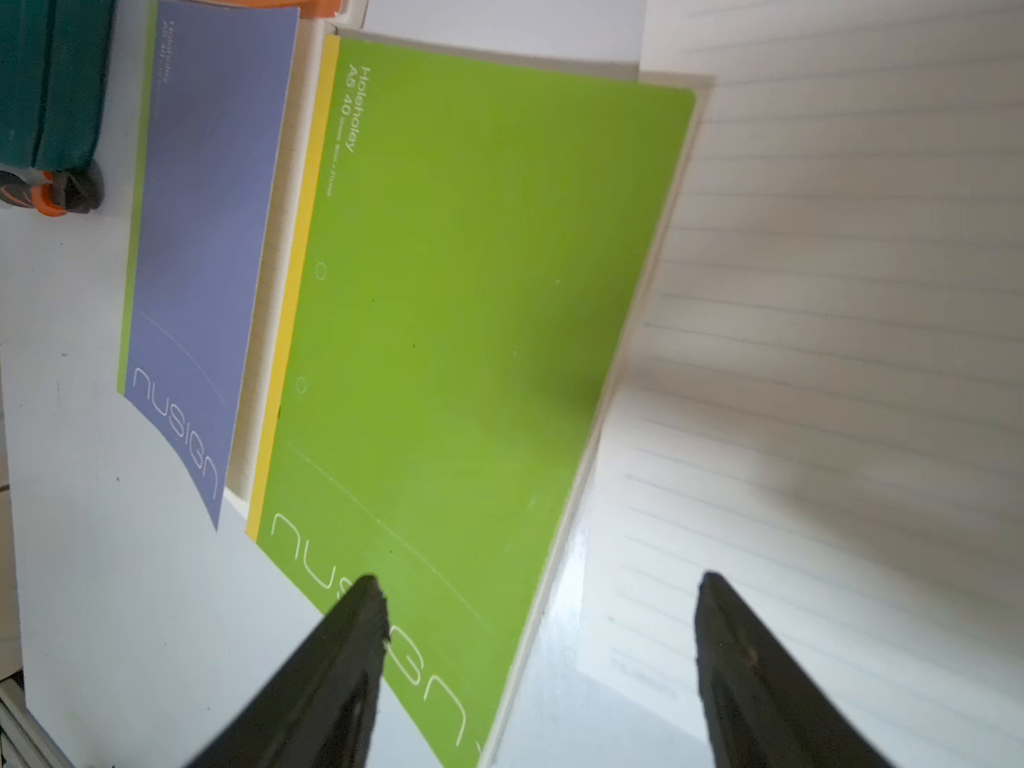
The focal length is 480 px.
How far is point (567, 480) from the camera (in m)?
0.145
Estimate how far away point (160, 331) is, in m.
0.259
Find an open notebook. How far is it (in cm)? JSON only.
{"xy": [910, 283], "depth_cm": 10.3}
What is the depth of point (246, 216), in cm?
21.7
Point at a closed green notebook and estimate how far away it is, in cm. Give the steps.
Position in the image: (465, 283)
Edges: (406, 708), (512, 66)
Size in the image = sqrt((512 - 406)**2 + (708 - 66)**2) = 651 px
True size ~ 21.6 cm
Depth = focal length * true size / size in the image = 480 * 21.6 / 651 = 15.9 cm
